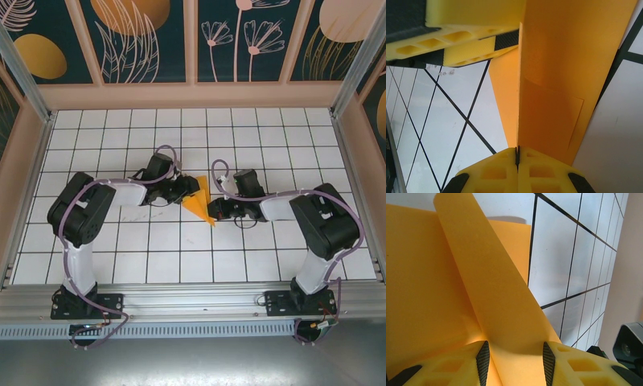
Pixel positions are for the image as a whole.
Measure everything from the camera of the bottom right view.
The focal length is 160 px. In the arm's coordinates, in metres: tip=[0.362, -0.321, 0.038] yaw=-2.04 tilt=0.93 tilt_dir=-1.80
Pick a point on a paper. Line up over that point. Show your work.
Paper: at (494, 297)
Going straight down, the gripper lands at: (516, 348)
Gap right in the picture ≈ -0.009 m
Gap up in the picture ≈ 0.033 m
Picture right, in the arm's axes = (cos(yaw), sin(yaw)) = (cos(-2.04), sin(-2.04)) = (-0.452, -0.892)
Picture up, in the arm's axes = (-sin(yaw), cos(yaw)) = (0.892, -0.452)
Move = gap right * picture right + gap up * picture up = -0.009 * (-0.452, -0.892) + 0.033 * (0.892, -0.452) = (0.034, -0.007) m
New position = tip + move = (0.362, -0.321) + (0.034, -0.007) = (0.396, -0.328) m
Length of the move = sqrt(0.034^2 + (-0.007)^2) = 0.035 m
Already lined up (within 0.02 m)? 0.035 >= 0.02, so no
